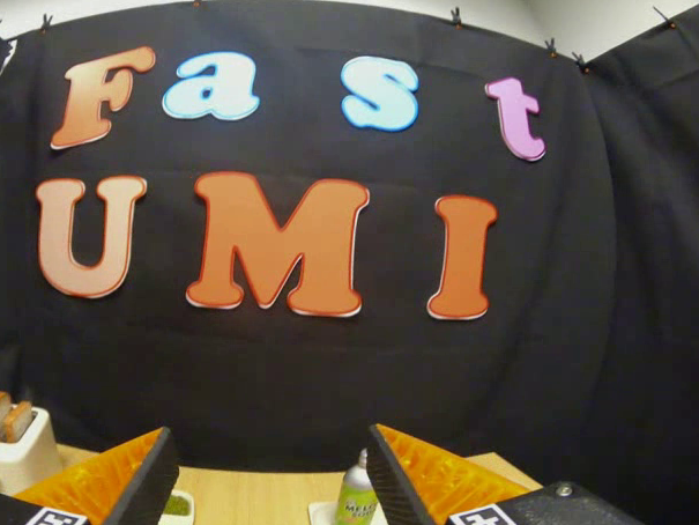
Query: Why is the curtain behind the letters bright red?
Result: It isn't red; it's black.
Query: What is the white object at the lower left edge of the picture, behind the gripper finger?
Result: It looks like a white toaster with slices of bread sticking out of the top.
Query: Camera distance of the spot at pixel [495, 133]? Round it.
Result: About 32 inches
Query: Depth check: is the spot at pixel [471, 444] in front of the white toaster at [6, 452] from the camera's point of view? Return a boolean.
Result: False
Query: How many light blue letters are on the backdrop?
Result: Two light blue letters.
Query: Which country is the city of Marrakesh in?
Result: Marrakesh is in Morocco.
